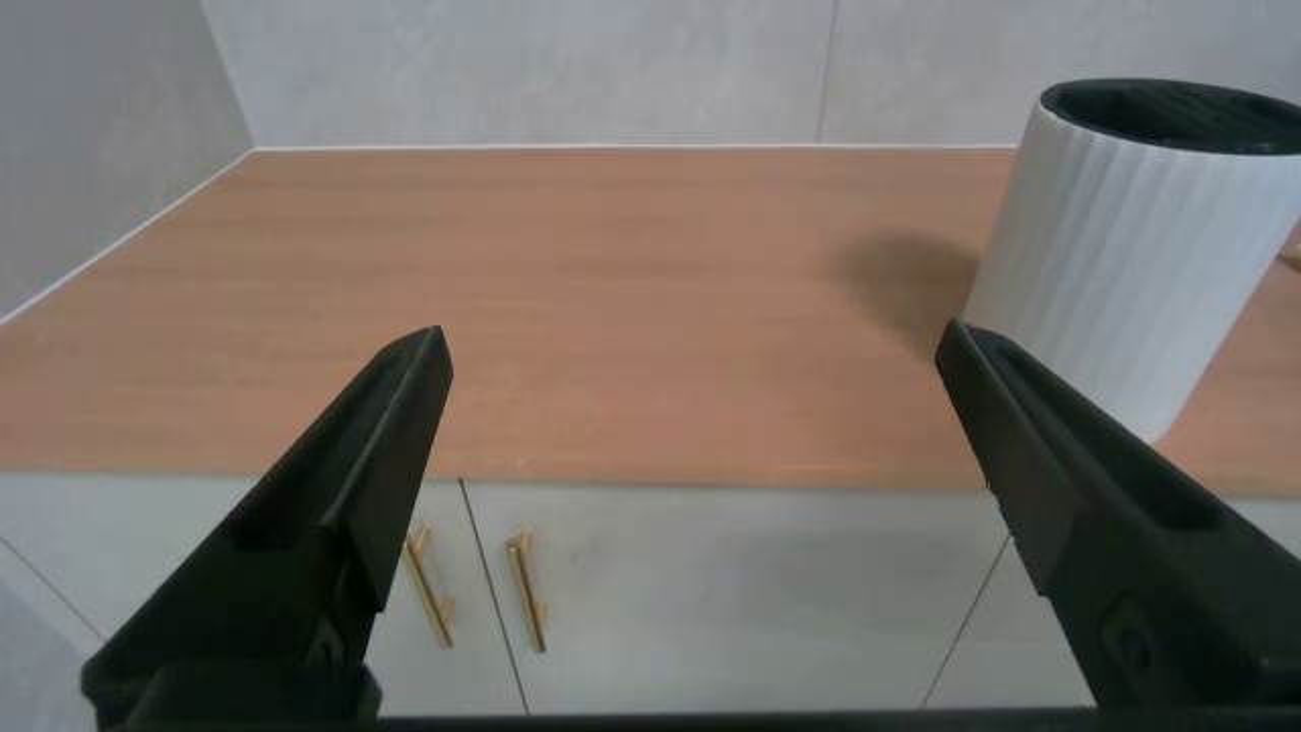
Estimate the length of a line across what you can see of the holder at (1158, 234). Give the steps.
Real span ≈ 14.5 cm
Opposite edges: (1020, 147), (1250, 292)
Span in pixels = √((1250 − 1020)² + (292 − 147)²) = 272 px
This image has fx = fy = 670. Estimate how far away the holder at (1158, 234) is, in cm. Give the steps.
Distance from the camera = focal length × real span ÷ span in pixels = 670 × 14.5 ÷ 272 = 35.7 cm
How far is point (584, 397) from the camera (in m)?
0.466
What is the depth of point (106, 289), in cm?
60.0
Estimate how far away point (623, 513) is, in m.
0.459
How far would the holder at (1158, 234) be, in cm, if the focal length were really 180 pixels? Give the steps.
Distance from the camera = focal length × real span ÷ span in pixels = 180 × 14.5 ÷ 272 = 9.6 cm
